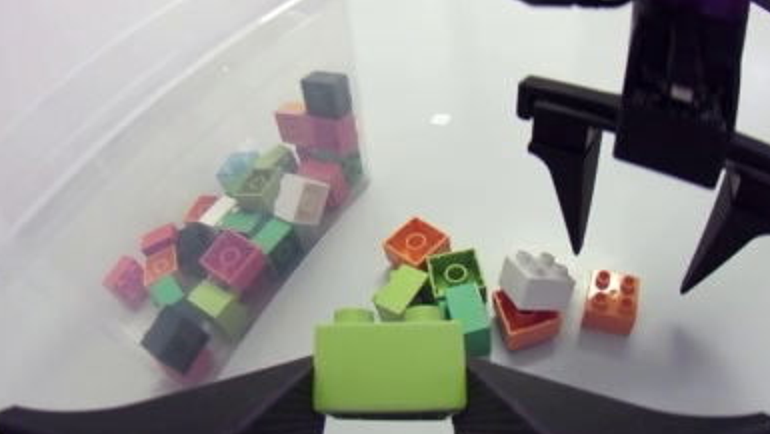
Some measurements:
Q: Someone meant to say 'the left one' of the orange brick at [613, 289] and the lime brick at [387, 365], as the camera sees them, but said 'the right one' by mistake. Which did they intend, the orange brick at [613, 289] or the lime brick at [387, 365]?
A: The lime brick
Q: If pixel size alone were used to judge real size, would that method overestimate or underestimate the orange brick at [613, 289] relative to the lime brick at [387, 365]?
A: Underestimate
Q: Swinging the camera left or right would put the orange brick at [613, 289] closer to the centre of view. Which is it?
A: Right
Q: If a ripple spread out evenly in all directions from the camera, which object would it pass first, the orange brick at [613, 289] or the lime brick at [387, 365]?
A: The lime brick
